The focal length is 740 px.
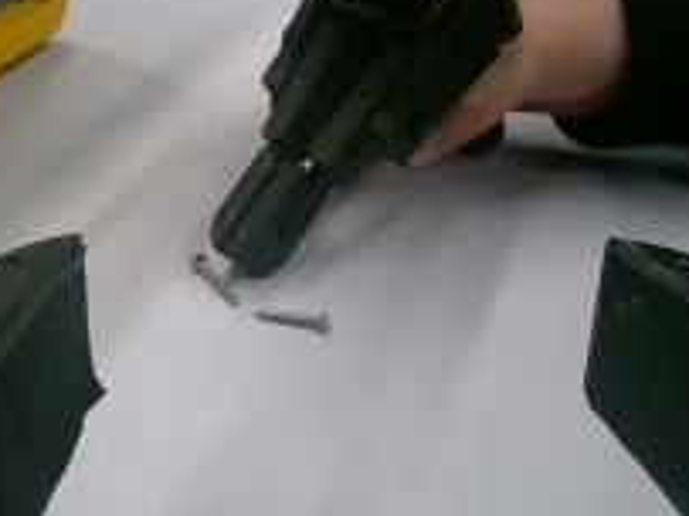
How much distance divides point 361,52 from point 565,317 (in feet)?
0.392

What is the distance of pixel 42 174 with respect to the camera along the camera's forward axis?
0.294m

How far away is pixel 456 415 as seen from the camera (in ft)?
0.755

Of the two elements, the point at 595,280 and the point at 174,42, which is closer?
the point at 595,280

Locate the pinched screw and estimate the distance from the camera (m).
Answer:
(212, 276), 0.258 m

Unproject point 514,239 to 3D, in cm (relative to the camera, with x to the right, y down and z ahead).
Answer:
(6.7, -0.7, 30.3)

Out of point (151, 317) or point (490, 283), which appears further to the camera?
point (490, 283)

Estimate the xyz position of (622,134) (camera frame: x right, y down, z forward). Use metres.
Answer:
(0.118, -0.053, 0.331)

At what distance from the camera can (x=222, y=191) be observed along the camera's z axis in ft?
0.987

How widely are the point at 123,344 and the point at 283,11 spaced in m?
0.274

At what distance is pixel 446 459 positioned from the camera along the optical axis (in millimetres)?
217

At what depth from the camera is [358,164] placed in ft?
0.847

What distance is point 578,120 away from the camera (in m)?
0.336

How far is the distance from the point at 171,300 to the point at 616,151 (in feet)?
0.749

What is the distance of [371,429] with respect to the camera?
222 millimetres

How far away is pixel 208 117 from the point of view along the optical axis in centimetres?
34.3

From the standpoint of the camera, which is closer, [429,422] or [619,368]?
[619,368]

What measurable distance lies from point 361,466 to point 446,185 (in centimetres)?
15.1
